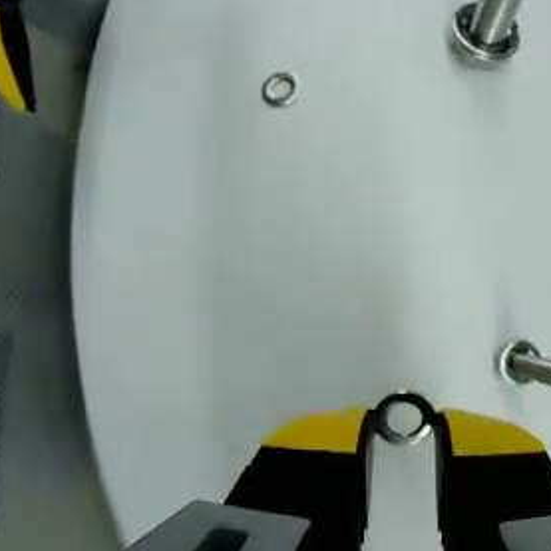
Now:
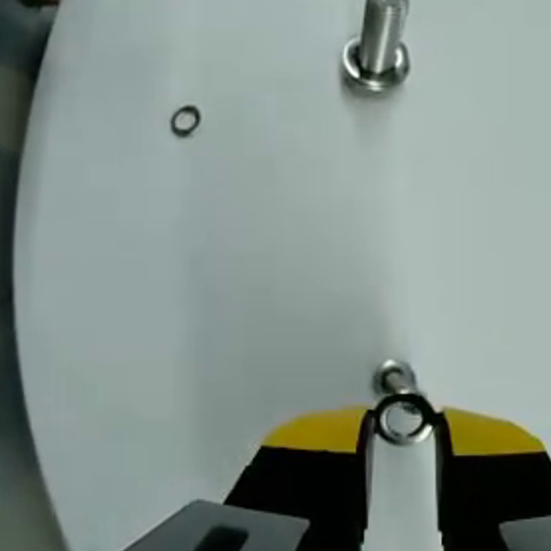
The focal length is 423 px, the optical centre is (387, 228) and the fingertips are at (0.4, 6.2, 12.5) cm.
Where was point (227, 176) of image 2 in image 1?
[330, 147]
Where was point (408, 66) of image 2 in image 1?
[517, 38]
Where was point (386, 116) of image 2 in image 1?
[497, 88]
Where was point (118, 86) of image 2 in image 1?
[194, 54]
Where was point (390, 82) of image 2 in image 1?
[501, 53]
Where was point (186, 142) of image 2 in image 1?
[280, 112]
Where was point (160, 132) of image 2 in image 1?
[249, 101]
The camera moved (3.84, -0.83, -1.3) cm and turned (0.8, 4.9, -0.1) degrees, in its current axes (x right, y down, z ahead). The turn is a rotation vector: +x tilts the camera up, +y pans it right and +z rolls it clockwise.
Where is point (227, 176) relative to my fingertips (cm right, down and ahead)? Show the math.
Match in image 1: (330, 147)
Lens distortion: too large to triangulate
Estimated depth ≈ 20.2 cm
Right of the camera ≈ -8.1 cm
Down from the camera ≈ -2.6 cm
From the fingertips = (right, down, depth) - fingertips = (-8.1, -2.6, 20.2) - (0.4, 6.2, 12.5) = (-8.5, -8.8, 7.7) cm
Would the fingertips close on that exact spot? no
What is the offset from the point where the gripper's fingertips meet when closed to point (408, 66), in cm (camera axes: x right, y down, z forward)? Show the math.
Match in image 1: (517, 38)
Lens distortion: too large to triangulate
Estimated depth ≈ 21.2 cm
Right of the camera ≈ 1.1 cm
Down from the camera ≈ -8.6 cm
From the fingertips = (right, down, depth) - fingertips = (1.1, -8.6, 21.2) - (0.4, 6.2, 12.5) = (0.7, -14.8, 8.7) cm
Would the fingertips close on that exact spot? no
